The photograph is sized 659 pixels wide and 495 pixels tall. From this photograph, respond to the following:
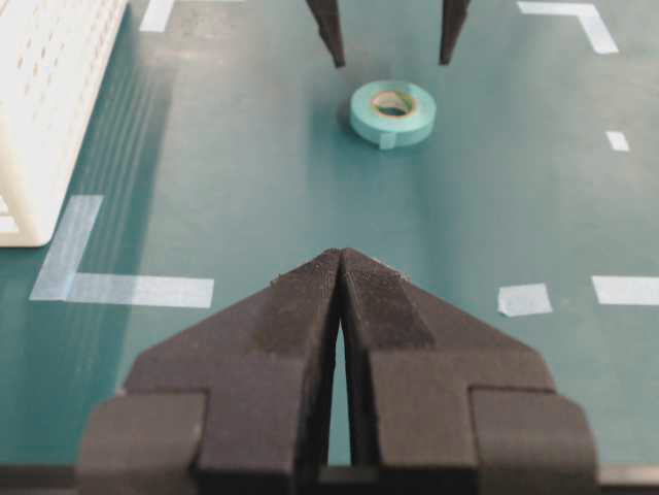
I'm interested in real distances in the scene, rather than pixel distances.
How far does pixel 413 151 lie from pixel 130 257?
17.9 cm

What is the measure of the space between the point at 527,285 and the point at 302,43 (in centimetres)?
24.6

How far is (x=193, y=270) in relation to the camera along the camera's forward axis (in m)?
0.331

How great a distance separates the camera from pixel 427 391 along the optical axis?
0.244ft

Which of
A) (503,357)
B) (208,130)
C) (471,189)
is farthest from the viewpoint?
(208,130)

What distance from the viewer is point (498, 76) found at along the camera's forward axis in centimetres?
45.6

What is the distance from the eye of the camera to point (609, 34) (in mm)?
500

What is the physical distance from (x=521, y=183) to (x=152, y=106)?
0.233m

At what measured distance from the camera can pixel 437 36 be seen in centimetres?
48.6

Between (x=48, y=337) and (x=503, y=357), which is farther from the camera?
(x=48, y=337)

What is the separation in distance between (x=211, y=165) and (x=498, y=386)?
1.065ft

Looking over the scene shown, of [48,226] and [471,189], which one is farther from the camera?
[471,189]

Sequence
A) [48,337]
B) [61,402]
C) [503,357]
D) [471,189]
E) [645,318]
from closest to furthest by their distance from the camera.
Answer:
[503,357] < [61,402] < [48,337] < [645,318] < [471,189]

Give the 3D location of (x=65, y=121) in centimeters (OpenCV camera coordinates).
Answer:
(-13.6, -6.6, 35.4)

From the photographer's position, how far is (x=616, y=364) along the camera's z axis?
1.001 feet

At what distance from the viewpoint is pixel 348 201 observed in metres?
0.368

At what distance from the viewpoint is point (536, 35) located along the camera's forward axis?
0.494 meters

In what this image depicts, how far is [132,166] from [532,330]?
0.778 feet

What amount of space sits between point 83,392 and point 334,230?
0.149 meters

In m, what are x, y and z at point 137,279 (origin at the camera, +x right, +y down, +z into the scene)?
(-0.090, 0.018, 0.326)

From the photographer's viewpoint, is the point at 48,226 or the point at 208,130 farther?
the point at 208,130

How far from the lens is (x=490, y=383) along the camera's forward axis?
7.6 centimetres

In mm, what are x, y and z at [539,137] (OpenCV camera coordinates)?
(140, -67, 414)
